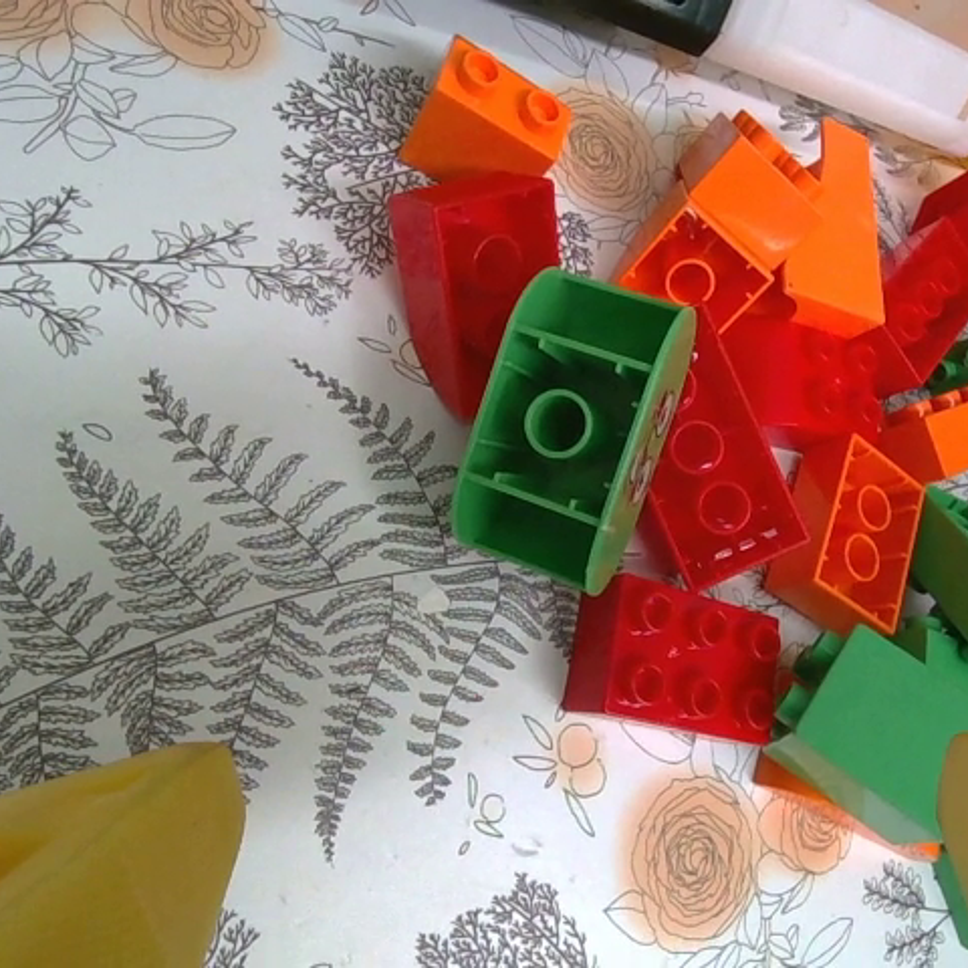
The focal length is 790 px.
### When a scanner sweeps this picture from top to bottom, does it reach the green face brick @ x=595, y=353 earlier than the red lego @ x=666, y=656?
yes

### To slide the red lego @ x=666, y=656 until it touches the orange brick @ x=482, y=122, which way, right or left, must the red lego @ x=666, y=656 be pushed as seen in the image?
left

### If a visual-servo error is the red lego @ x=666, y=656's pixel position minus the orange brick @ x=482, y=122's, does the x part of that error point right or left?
right

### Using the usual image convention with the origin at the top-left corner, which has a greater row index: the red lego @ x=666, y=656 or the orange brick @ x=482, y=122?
the red lego

